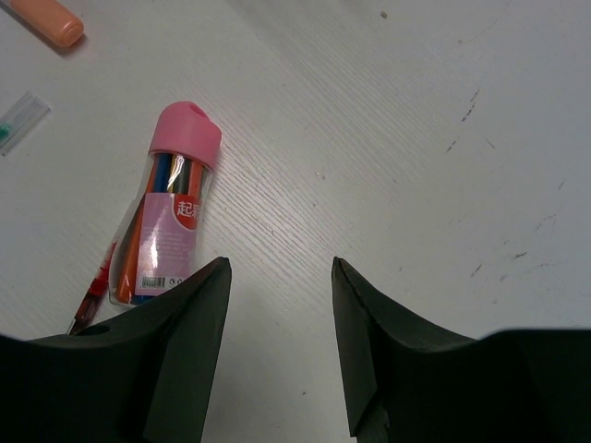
Q1. Side offset from my fingertips to the orange marker at (46, 16)?
A1. About 16.2 cm left, I think.

Q2. The gripper needs to line up with the red pen at (90, 302); what side-to-side move does that take?
A2. From here, 12.6 cm left.

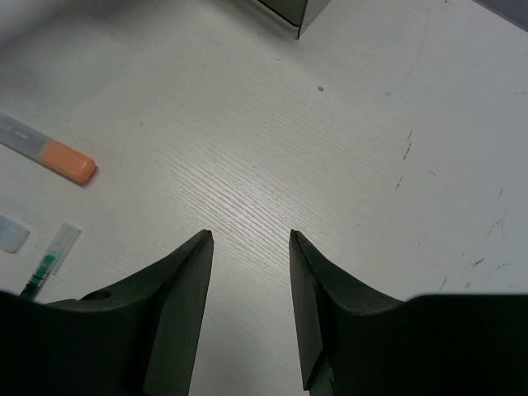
Q3. Side offset from my fingertips to the orange-and-grey marker at (26, 140)?
A3. About 20.8 cm left, I think.

